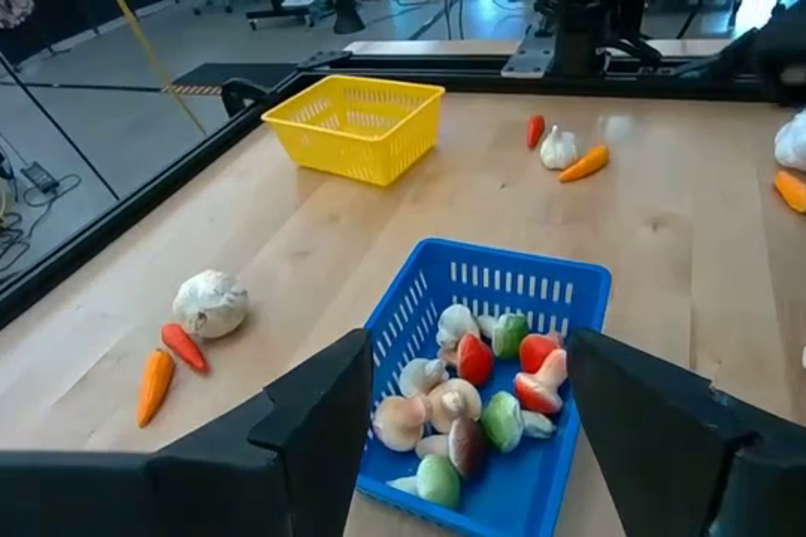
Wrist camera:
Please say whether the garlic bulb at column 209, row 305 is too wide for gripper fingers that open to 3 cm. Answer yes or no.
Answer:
yes
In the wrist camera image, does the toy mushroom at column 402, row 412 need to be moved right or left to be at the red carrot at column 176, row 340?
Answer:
left
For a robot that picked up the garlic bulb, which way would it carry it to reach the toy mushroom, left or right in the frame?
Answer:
right
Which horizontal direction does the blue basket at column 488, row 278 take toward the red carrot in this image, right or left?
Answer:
left
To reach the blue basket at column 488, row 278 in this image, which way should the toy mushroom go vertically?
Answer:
up
